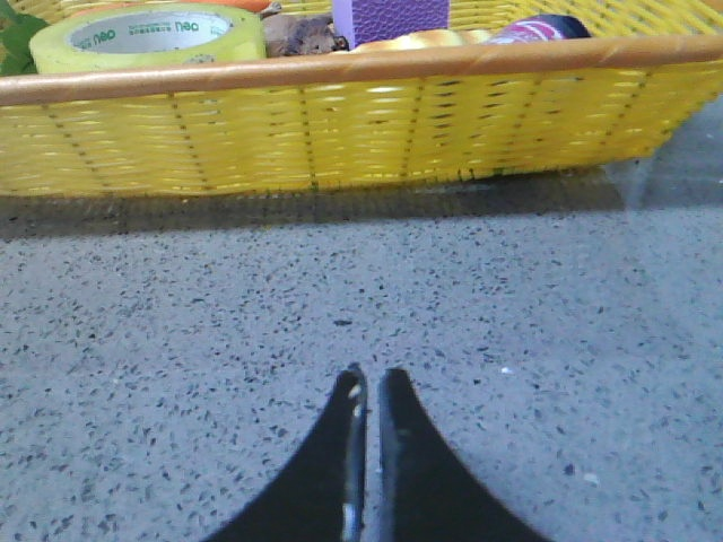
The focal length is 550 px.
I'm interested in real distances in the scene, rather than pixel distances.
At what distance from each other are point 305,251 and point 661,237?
14.4cm

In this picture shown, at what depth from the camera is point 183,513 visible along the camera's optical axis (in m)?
0.139

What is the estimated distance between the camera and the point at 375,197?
256 mm

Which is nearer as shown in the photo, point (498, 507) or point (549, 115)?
point (498, 507)

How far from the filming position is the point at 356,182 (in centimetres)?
24.6

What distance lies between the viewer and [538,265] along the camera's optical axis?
8.39 inches

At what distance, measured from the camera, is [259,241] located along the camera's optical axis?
0.757 ft

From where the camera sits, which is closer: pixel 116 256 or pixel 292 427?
pixel 292 427

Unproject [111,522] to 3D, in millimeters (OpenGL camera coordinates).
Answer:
(-63, -65, -138)

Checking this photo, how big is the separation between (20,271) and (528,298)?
0.194m

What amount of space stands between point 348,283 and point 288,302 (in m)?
0.024

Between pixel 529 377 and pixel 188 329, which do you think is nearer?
pixel 529 377

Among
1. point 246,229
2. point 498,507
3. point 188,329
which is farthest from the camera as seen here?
point 246,229

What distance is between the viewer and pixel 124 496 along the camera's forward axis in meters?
0.143

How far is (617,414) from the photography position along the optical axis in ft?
0.524

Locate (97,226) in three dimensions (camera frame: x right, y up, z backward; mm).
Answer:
(-116, 14, -242)

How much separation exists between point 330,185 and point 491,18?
26.0cm

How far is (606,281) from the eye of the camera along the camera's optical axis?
0.673ft

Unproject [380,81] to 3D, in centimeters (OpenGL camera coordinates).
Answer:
(0.5, 6.1, -19.0)

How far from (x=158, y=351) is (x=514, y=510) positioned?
0.118 metres

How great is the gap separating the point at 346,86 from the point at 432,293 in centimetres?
7.9

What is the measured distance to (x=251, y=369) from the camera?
17.6 centimetres

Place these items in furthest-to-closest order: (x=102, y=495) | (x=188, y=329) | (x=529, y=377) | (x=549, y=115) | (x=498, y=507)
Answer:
(x=549, y=115) → (x=188, y=329) → (x=529, y=377) → (x=102, y=495) → (x=498, y=507)
